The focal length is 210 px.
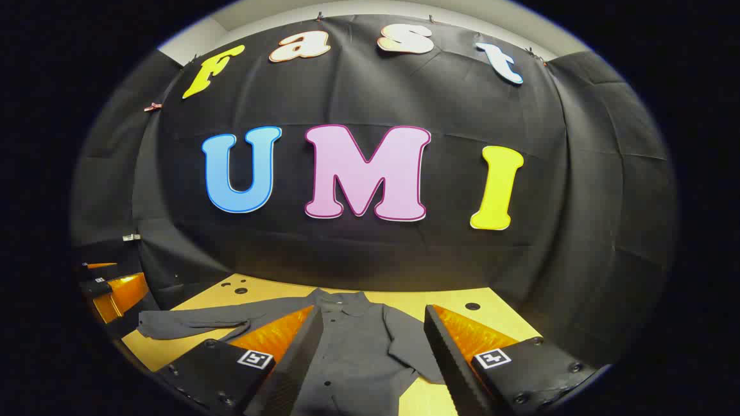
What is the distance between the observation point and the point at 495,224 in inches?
23.53

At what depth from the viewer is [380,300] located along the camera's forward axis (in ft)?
2.084

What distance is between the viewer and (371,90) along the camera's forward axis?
1.728 ft

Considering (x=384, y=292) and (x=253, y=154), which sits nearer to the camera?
(x=253, y=154)

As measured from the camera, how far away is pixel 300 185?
0.584 m

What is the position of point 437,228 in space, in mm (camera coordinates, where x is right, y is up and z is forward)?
(210, -72, 612)

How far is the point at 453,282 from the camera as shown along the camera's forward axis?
2.190 ft

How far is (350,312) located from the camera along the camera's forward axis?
0.534m

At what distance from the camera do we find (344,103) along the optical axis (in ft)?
1.763

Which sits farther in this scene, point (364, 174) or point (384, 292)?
point (384, 292)

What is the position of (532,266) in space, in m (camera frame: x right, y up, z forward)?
(0.653, -0.250, 0.602)

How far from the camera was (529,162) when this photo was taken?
0.546 metres

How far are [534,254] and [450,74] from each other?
0.809 metres

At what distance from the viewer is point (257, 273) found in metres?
0.685

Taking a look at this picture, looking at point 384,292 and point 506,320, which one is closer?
point 506,320

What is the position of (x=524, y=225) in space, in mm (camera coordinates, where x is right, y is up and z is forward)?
(563, -63, 595)

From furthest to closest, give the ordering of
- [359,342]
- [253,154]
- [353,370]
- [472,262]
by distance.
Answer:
[472,262], [253,154], [359,342], [353,370]

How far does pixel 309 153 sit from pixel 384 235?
0.359 m

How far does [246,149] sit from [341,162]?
12.87 inches

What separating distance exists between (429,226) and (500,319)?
417 millimetres

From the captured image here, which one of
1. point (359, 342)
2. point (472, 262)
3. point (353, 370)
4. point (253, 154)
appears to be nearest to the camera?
point (353, 370)

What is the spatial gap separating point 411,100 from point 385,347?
0.749 m

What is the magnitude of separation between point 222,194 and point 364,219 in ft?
1.659
